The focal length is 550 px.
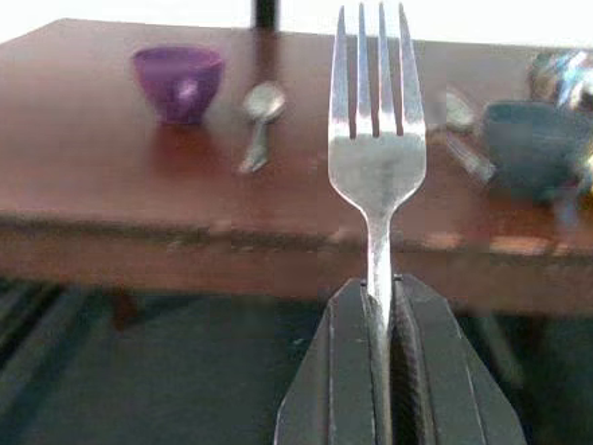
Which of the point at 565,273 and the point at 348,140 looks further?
the point at 565,273

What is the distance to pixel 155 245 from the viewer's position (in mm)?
429

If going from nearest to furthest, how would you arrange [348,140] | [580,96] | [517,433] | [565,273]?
[517,433], [348,140], [565,273], [580,96]

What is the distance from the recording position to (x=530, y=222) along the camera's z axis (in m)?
0.427

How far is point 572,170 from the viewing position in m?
0.437

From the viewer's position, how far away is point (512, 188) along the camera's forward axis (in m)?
0.458

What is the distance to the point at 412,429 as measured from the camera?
0.073 m

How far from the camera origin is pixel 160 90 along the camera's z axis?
544 millimetres

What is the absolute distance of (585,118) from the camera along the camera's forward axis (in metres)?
0.463

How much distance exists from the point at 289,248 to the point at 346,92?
11.33 inches

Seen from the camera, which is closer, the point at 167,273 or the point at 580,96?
the point at 167,273

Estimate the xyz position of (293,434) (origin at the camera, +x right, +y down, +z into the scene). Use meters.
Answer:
(0.000, 0.028, 0.072)

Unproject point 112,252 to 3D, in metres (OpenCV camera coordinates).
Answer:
(-0.146, 0.023, 0.437)

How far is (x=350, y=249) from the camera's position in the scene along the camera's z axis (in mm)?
407

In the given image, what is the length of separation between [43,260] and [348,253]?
9.69 inches

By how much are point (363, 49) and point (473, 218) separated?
1.045 feet

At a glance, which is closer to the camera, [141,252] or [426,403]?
[426,403]

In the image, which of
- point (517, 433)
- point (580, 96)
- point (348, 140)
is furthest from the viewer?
point (580, 96)

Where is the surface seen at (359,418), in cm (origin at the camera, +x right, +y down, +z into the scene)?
(0.8, 2.5, 7.0)

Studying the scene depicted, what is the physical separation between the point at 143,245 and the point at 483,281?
266 mm

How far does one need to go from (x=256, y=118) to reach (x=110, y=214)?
205 mm

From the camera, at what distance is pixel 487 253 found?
0.403 metres

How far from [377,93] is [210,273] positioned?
0.324 metres
